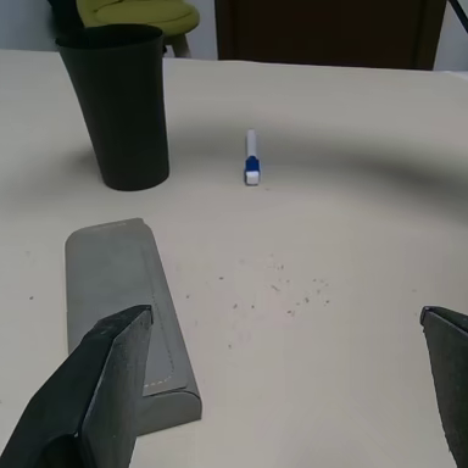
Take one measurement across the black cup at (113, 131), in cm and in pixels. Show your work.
Actual span ~ 13.2 cm
Edges: (109, 26), (116, 189)
Span in the image = sqrt((116 - 109)**2 + (189 - 26)**2) = 163 px
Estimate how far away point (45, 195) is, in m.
0.412
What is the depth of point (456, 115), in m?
0.524
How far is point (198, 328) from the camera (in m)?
0.282
